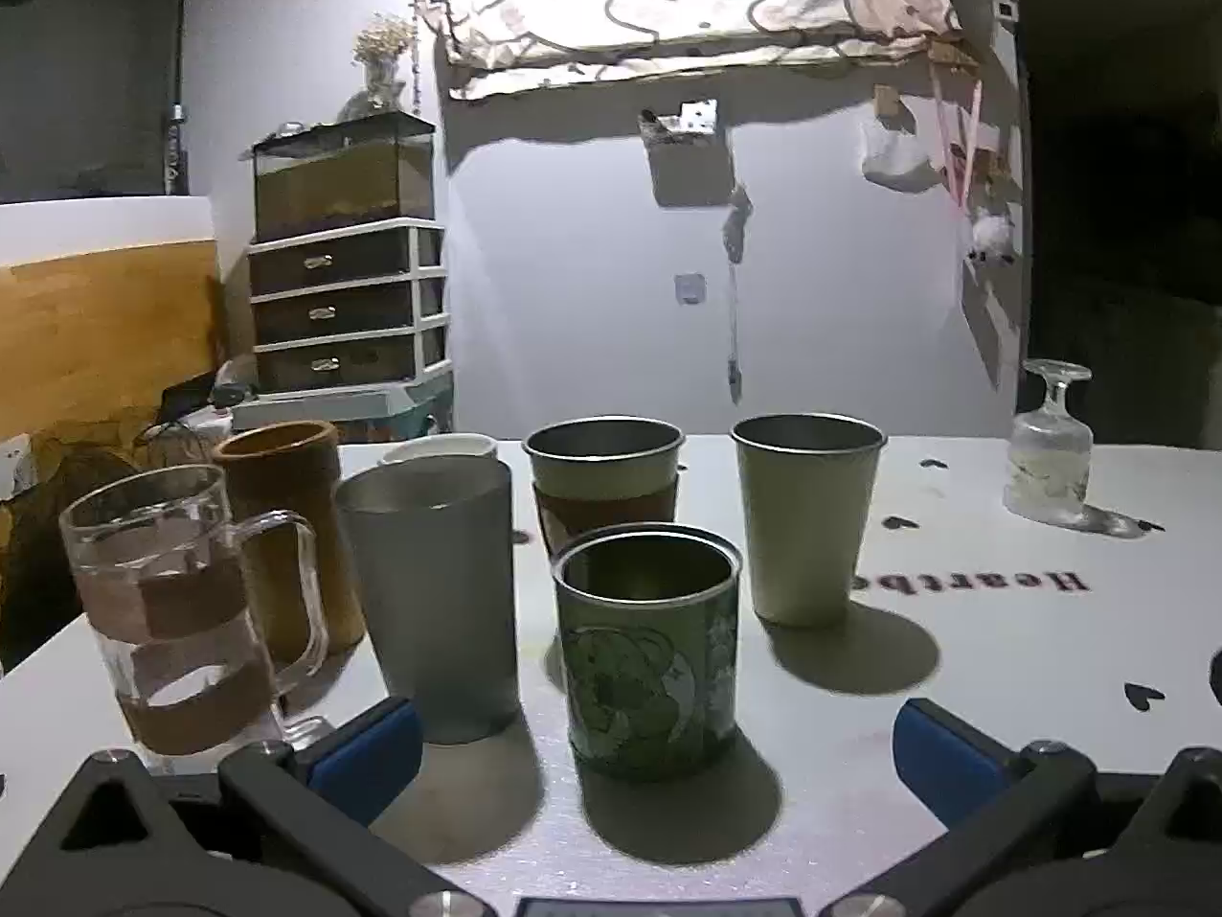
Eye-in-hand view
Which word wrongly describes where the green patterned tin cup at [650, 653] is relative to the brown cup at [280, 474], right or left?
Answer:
Left.
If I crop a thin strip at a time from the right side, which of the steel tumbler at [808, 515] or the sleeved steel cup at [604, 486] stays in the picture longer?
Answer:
The sleeved steel cup.
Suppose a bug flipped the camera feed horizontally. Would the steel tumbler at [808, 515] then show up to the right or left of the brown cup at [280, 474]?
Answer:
Left.
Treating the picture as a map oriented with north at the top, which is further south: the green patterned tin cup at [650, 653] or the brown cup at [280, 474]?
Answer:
The green patterned tin cup.
